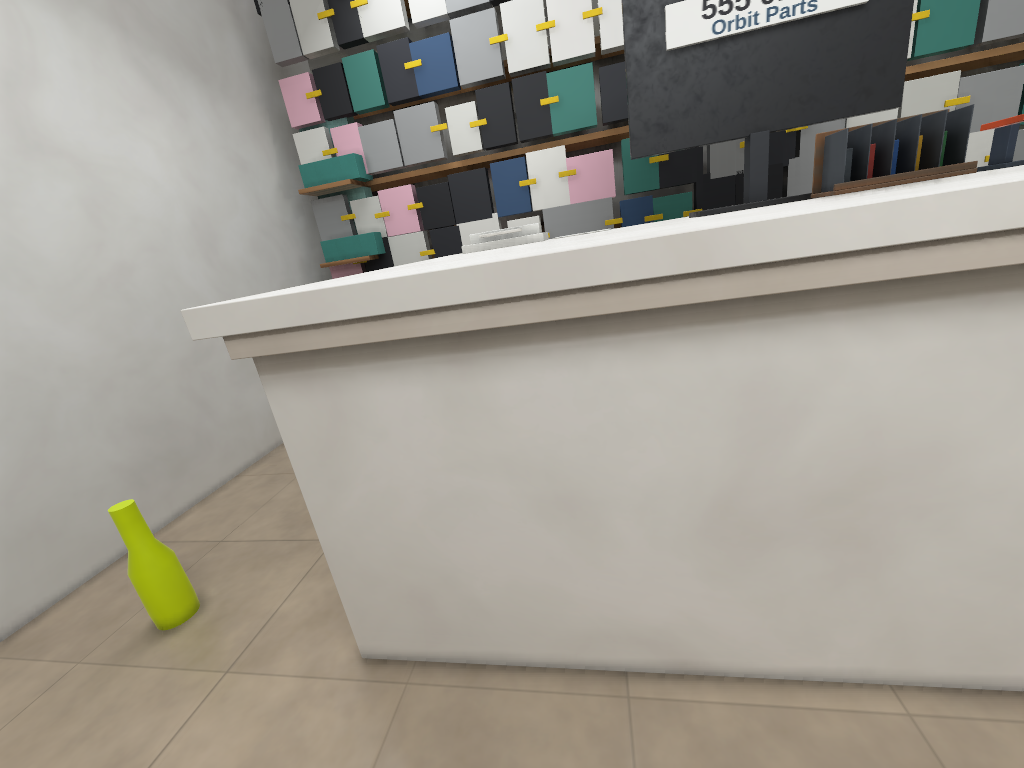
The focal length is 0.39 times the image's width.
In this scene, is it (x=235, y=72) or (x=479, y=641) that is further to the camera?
(x=235, y=72)

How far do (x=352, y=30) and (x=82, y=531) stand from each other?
2457 millimetres

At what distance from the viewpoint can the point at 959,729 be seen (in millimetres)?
670

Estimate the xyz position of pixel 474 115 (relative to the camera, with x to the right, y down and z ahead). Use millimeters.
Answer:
(-192, -1375, 2173)

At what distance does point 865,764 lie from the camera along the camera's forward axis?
64.8 cm

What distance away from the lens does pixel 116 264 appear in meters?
1.563

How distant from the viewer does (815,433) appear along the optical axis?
61.5 cm

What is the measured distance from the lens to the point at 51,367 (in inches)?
53.19

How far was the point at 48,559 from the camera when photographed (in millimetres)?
1302

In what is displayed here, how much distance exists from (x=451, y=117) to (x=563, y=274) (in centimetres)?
209.2

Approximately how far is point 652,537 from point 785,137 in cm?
216.8

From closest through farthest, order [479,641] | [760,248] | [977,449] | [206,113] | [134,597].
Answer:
[760,248] → [977,449] → [479,641] → [134,597] → [206,113]

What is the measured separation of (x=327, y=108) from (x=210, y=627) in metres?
2.426

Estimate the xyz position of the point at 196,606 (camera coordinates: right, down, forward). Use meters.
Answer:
(-0.879, 0.620, 1.182)

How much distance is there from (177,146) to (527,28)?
5.474 feet

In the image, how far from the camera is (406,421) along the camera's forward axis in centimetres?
72.4

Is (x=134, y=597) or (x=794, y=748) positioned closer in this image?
(x=794, y=748)

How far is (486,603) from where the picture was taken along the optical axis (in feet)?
2.745

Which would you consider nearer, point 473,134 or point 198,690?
point 198,690

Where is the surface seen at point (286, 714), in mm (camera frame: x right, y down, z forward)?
(-459, 672, 863)

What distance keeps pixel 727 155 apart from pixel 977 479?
1.947m

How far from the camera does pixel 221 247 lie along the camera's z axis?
2.014 m

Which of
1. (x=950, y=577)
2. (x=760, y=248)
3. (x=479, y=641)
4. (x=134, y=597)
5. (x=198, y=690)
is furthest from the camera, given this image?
(x=134, y=597)
